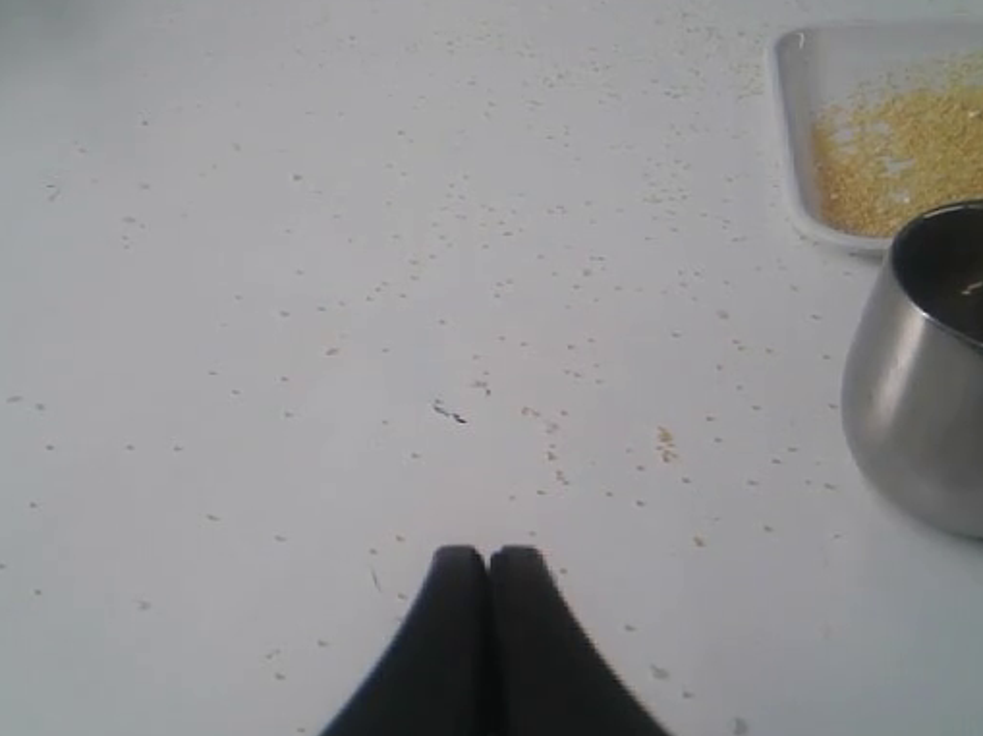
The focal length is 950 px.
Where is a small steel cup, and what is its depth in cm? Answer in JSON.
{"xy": [970, 358], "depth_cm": 22.5}
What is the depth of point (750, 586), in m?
0.264
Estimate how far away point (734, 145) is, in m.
0.434
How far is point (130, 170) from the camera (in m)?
0.464
